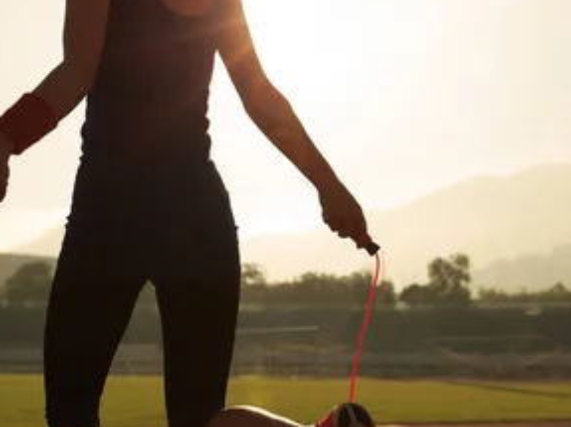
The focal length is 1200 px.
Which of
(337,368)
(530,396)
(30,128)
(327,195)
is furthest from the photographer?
(337,368)

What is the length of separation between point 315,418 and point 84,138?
56.9 feet

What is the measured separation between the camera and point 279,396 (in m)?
29.3

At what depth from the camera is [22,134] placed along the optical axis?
9.69 ft

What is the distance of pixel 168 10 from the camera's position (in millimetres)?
3256

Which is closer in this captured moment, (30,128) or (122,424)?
(30,128)

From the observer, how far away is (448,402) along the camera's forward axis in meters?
27.3

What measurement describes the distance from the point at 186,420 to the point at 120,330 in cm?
34

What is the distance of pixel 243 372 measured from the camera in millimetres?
53428

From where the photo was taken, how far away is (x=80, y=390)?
3228 mm

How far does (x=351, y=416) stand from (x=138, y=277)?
0.68 metres

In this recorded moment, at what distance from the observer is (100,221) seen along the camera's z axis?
3.20 meters

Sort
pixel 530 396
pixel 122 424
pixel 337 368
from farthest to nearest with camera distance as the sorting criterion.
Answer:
pixel 337 368 → pixel 530 396 → pixel 122 424

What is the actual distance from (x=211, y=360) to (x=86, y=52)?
93 centimetres

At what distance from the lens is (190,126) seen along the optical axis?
3322 mm

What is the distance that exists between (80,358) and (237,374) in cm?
4823

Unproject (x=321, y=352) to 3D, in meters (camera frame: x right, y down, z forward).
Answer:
(1.73, 6.74, 57.90)

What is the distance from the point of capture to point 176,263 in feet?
10.8

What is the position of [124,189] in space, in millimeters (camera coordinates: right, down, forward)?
(-432, -64, 3222)

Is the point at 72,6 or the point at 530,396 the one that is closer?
the point at 72,6

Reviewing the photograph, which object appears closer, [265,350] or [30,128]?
[30,128]

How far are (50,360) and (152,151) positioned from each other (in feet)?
2.04

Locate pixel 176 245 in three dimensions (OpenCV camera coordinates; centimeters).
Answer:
(-30, 9, 327)
